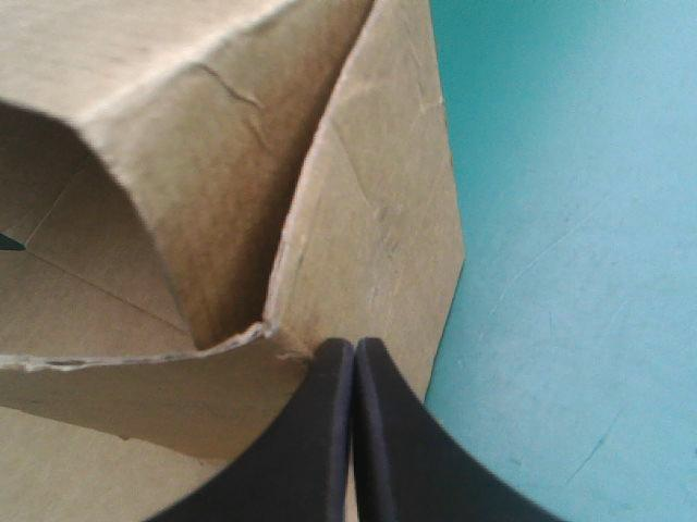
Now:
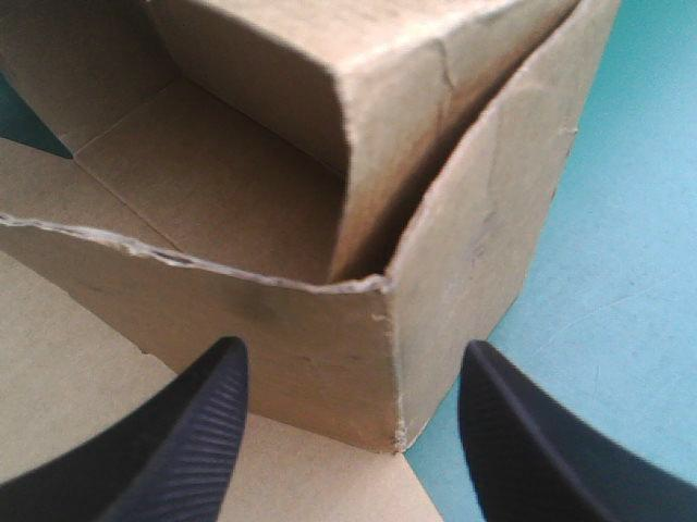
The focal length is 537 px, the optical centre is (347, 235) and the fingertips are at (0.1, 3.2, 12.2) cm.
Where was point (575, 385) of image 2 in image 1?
[532, 336]
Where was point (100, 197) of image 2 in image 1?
[59, 279]
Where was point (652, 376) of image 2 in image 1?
[602, 306]
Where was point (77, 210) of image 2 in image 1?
[41, 298]
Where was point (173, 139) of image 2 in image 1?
[112, 201]
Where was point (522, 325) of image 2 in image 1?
[473, 291]
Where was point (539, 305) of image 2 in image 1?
[485, 266]
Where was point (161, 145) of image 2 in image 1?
[102, 210]
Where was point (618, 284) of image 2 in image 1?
[554, 224]
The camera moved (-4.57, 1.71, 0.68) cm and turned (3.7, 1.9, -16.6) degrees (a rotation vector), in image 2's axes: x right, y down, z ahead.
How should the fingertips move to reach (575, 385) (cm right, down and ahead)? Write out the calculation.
In image 1: (532, 336)
Lens distortion: small
Without the rotation = (532, 336) rotated by (-3.7, -1.9, 16.6) degrees = (474, 418)
Disparity in x = 474 - 575 = -101 px
Pixels from centre = 474 - 347 = 127 px
Depth = (focal length × move right - pixels from centre × move ahead) / disparity = (537 × (-4.57) - 127 × 0.68) / (-101) = (-2454.09 - 86.36) / (-101) = -2540.45 / (-101) = 25.2 cm
Right of the camera = (x - centre x) × depth / focal length = (575 - 347) × 25.2 / 537 = 10.7 cm
Down from the camera = (y - centre y) × depth / focal length = (385 - 235) × 25.2 / 537 = 7.0 cm
Offset = (right, down, depth) - fingertips = (10.7, 7.0, 25.2) - (0.1, 3.2, 12.2) = (10.6, 3.8, 13.0) cm
Would closing now pinch that exact spot? no
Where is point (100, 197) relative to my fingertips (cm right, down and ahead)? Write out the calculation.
In image 1: (59, 279)
Lens distortion: small
Without the rotation = (59, 279) rotated by (-3.7, -1.9, 16.6) degrees = (30, 226)
Disparity in x = 30 - 100 = -70 px
Pixels from centre = 30 - 347 = -317 px
Depth = (focal length × move right - pixels from centre × move ahead) / disparity = (537 × (-4.57) - (-317) × 0.68) / (-70) = (-2454.09 - (-215.56)) / (-70) = -2238.53 / (-70) = 32.0 cm
Right of the camera ≈ -14.5 cm
Down from the camera ≈ -2.3 cm
Offset = (right, down, depth) - fingertips = (-14.5, -2.3, 32.0) - (0.1, 3.2, 12.2) = (-14.6, -5.5, 19.8) cm
Would closing now pinch that exact spot? no
